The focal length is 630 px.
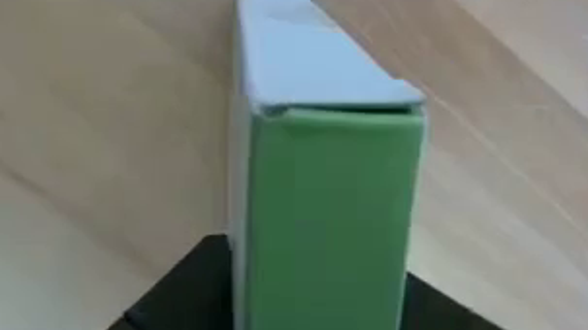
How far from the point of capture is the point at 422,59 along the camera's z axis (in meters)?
0.14

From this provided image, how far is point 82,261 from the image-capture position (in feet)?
0.49

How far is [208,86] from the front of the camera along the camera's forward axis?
137 millimetres

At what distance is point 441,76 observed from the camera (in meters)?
0.14

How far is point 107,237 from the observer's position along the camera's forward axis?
0.15 meters

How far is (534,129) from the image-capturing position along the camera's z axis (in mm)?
154

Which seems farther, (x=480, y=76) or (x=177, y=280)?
(x=480, y=76)

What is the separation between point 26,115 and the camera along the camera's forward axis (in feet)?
0.44

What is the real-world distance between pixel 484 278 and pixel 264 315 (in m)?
0.12

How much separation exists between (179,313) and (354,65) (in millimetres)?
36

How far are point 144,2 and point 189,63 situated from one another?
1.6 cm

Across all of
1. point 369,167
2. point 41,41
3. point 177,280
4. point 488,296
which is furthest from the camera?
point 488,296

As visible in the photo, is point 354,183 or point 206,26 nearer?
point 354,183

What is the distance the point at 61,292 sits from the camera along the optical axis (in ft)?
0.49

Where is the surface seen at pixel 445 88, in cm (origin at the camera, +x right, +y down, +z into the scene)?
(3.4, -1.7, 14.6)

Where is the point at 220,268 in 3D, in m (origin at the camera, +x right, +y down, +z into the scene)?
(-0.011, 0.015, 0.090)
